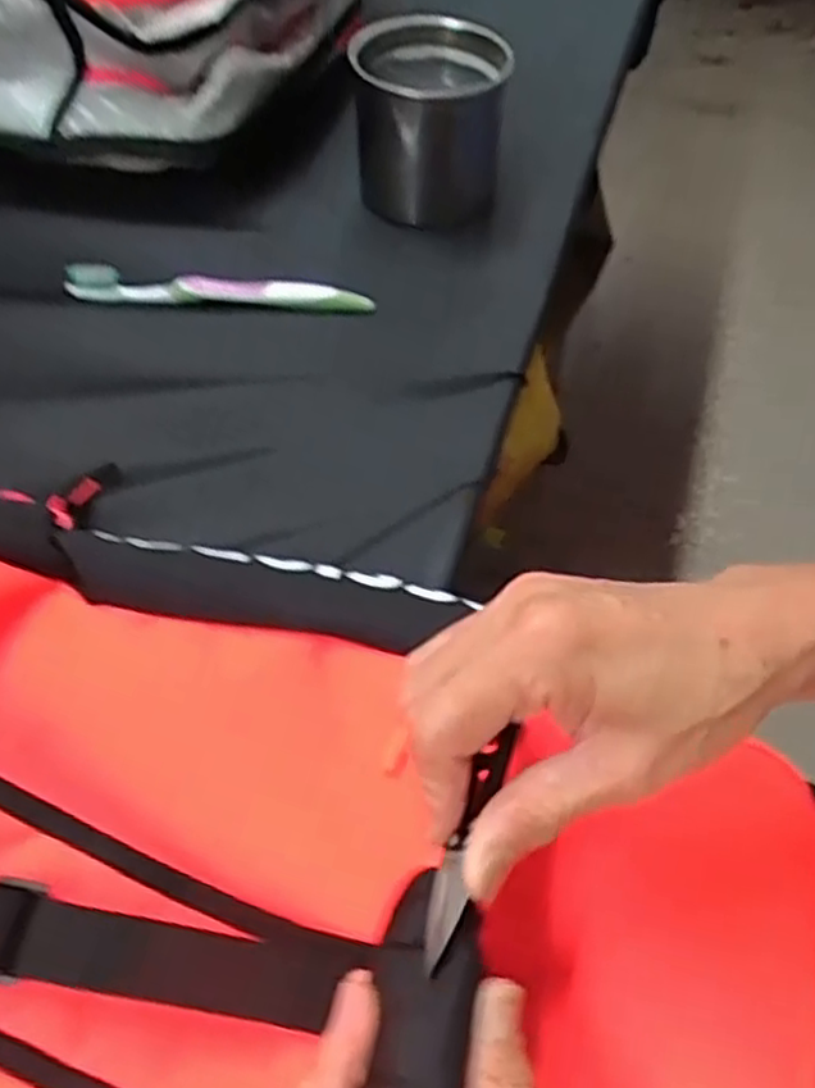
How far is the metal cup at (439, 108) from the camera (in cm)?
59.8
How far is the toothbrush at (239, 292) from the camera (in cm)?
55.0
